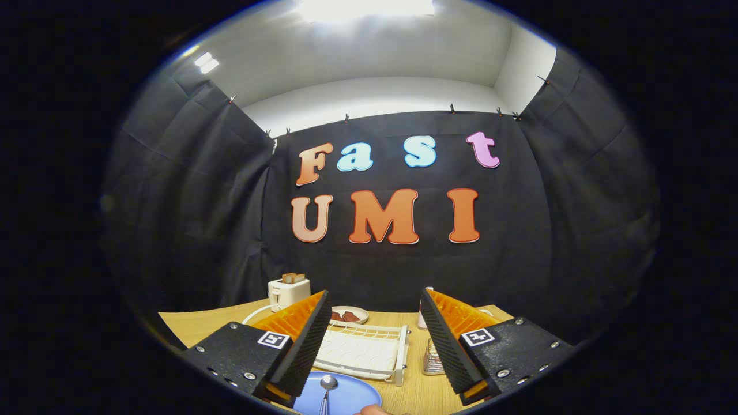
Operator: Depth-wise, pixel (411, 128) or the white toaster @ (288, 291): which comes first?
Options: pixel (411, 128) | the white toaster @ (288, 291)
Robot: the white toaster @ (288, 291)
Operator: closer to camera: pixel (406, 245) or pixel (445, 93)?
Options: pixel (445, 93) | pixel (406, 245)
Robot: pixel (406, 245)
Operator: What is the depth value of pixel (386, 277)?
Options: 132.2 cm | 323.2 cm | 84.6 cm | 206.7 cm
Robot: 84.6 cm
Operator: From this vantage point, how far off is pixel (243, 158)?
Options: 95.7 cm | 209.5 cm
Robot: 95.7 cm
Operator: what is distance of pixel (422, 331) to the camera
Options: 50.2 cm | 25.6 cm
Robot: 50.2 cm
